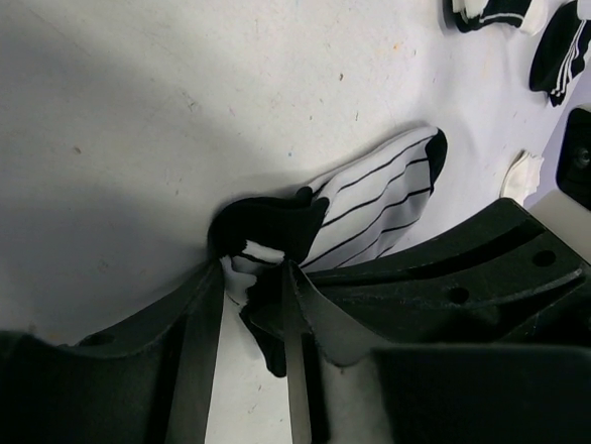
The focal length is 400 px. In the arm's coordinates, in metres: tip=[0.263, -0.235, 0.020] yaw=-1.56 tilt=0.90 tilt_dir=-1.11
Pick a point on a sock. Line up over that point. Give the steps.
Sock: pixel (558, 62)
Where the gripper would land: (251, 267)
Error right in the picture ≈ 0.430 m
Error up in the picture ≈ 0.031 m
Picture right, in the arm's axes = (cos(yaw), sin(yaw)) = (cos(-1.56), sin(-1.56)) = (0.011, -1.000)
Picture up, in the arm's axes = (-sin(yaw), cos(yaw)) = (1.000, 0.011)
Move = error right × picture right + error up × picture up = 0.430 × (0.011, -1.000) + 0.031 × (1.000, 0.011) = (0.036, -0.430) m
Goal = tip + move = (0.263, -0.235) + (0.036, -0.430) = (0.299, -0.665) m
Length of the move = √(0.036² + (-0.430)²) = 0.432 m
Already lined up (within 0.02 m)? 0.432 ≥ 0.02, so no
